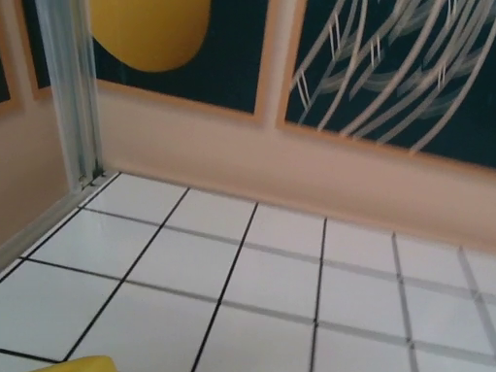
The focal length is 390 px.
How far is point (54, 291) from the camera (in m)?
0.35
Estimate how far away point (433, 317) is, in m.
0.43
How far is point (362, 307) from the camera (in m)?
0.42
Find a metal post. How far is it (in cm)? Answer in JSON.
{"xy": [66, 97], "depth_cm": 48.4}
